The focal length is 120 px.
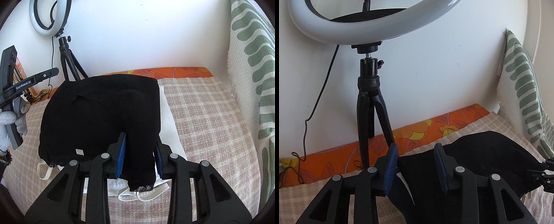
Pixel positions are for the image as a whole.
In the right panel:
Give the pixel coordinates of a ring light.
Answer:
[371,13]

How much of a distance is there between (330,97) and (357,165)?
147 millimetres

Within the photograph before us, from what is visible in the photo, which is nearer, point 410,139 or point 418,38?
point 418,38

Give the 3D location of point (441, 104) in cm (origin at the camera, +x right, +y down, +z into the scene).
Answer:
(7.9, -2.5, 37.9)

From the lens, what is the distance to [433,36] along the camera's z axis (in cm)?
22.7

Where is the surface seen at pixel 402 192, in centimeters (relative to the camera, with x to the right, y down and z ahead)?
(-1.9, 11.1, 14.2)

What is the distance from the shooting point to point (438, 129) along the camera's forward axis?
357mm

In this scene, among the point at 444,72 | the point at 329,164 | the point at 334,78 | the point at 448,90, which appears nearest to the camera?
the point at 334,78

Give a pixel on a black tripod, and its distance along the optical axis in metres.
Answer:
(371, 106), 0.166 metres

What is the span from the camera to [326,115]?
0.19m

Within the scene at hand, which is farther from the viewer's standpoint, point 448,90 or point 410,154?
point 448,90

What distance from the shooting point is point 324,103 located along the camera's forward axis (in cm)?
18.0

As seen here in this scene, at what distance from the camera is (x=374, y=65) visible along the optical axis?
5.72 inches

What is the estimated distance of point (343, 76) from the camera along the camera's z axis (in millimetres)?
178

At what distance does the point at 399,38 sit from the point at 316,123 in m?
0.23

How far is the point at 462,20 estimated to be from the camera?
231mm

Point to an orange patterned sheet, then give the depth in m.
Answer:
[428,128], 0.354 m

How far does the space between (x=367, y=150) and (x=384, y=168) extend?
0.12 metres

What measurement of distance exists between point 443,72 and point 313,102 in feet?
1.02

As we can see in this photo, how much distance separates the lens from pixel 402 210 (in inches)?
4.87
